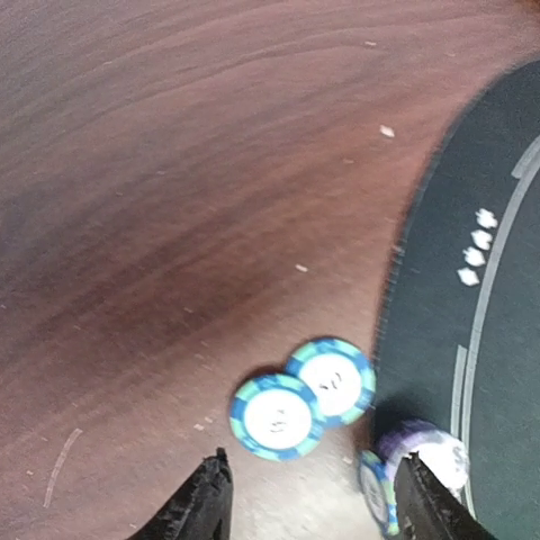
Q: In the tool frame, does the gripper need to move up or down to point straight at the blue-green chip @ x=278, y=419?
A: Down
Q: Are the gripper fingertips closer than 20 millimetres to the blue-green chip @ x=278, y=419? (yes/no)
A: No
